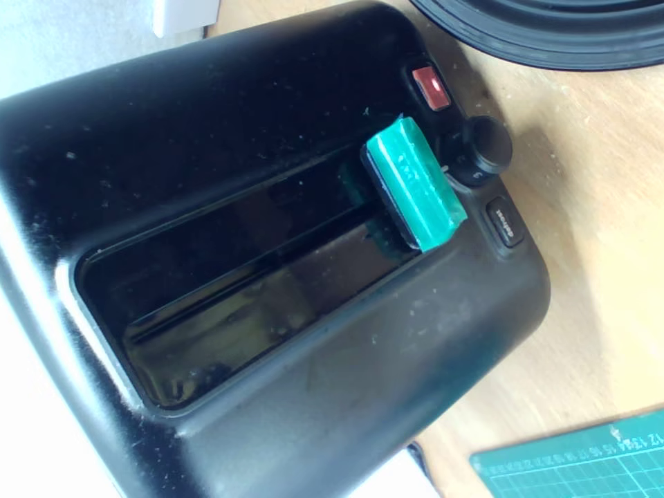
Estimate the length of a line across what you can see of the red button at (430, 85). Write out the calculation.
Real span ≈ 2.5 cm
Opposite edges: (421, 67), (442, 108)
Span in pixels = √((442 - 421)² + (108 - 67)²) = 46 px
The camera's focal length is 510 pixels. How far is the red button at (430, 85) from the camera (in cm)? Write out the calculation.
Depth = focal length · real span / span in pixels = 510 · 2.5 / 46 = 27.7 cm
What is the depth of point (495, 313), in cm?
27.4
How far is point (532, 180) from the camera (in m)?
0.32
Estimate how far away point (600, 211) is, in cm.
29.7
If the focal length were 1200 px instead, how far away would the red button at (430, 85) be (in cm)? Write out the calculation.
Depth = focal length · real span / span in pixels = 1200 · 2.5 / 46 = 65.2 cm
